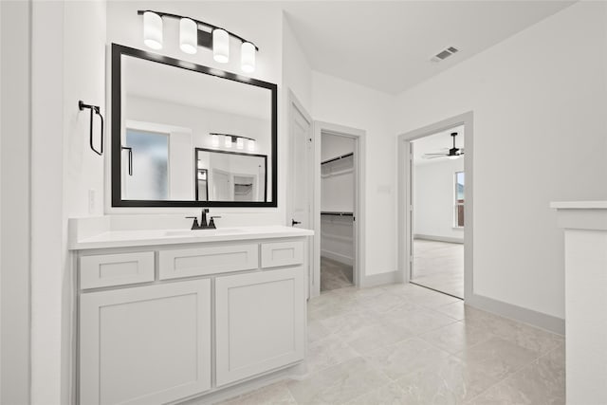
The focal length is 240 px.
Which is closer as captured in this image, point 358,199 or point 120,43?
point 120,43

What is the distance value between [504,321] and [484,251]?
677 mm

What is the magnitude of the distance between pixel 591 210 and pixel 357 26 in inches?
90.4

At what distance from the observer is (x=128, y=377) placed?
1.12 metres

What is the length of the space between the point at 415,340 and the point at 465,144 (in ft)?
7.27

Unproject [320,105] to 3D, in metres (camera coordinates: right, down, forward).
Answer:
(0.21, -1.24, 3.07)

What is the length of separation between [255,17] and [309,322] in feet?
9.04

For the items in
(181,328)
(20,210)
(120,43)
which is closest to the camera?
(20,210)

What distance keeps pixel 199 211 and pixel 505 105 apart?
3.10 metres

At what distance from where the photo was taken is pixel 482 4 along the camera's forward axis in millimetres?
2051

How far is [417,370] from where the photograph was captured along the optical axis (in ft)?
5.24

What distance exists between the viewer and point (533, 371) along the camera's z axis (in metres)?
1.58

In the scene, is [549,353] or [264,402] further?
[549,353]

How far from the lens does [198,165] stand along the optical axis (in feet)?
5.82

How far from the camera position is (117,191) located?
1.54 meters

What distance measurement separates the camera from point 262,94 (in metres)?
1.98

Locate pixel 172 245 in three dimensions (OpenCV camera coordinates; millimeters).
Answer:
(-665, 216, 1209)

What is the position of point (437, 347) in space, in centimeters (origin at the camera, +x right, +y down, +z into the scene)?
(104, 113, 186)

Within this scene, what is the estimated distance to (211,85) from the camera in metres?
1.82

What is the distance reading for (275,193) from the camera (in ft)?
6.57

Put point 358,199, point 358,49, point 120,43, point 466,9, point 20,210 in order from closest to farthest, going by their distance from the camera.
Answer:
point 20,210
point 120,43
point 466,9
point 358,49
point 358,199

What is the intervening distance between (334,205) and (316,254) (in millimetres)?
2215

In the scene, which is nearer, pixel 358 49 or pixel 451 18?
pixel 451 18
